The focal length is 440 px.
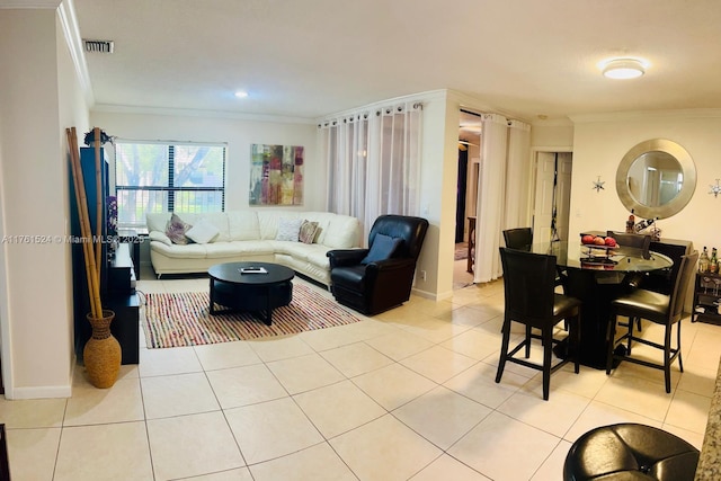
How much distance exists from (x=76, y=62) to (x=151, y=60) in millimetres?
598

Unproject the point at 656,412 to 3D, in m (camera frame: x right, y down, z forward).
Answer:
(1.91, 1.11, 2.81)

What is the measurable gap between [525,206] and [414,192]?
2457 millimetres

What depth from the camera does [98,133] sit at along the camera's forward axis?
3.00 meters

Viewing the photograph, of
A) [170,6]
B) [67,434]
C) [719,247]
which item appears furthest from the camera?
[719,247]

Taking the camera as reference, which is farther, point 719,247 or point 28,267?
point 719,247

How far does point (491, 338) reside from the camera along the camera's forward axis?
408 centimetres

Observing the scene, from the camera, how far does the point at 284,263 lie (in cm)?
648

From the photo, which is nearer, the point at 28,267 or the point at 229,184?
the point at 28,267

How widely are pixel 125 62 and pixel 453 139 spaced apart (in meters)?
3.50

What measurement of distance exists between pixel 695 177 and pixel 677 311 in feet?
9.39

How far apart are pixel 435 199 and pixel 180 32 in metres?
3.12

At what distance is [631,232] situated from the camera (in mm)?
5426

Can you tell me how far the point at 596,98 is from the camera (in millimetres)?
4855

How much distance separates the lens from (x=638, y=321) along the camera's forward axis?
4512 mm

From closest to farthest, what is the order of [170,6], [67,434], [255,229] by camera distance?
[67,434], [170,6], [255,229]

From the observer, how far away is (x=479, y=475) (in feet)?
7.01

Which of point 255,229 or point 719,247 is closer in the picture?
point 719,247

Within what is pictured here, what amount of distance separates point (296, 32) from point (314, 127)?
4.48 meters

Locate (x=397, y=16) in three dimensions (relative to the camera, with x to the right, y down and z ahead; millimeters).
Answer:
(235, -1438, 2793)

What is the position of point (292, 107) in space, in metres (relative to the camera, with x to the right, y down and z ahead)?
(-0.99, -1.93, 6.33)

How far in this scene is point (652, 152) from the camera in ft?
17.9

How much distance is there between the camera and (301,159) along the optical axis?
24.8 ft
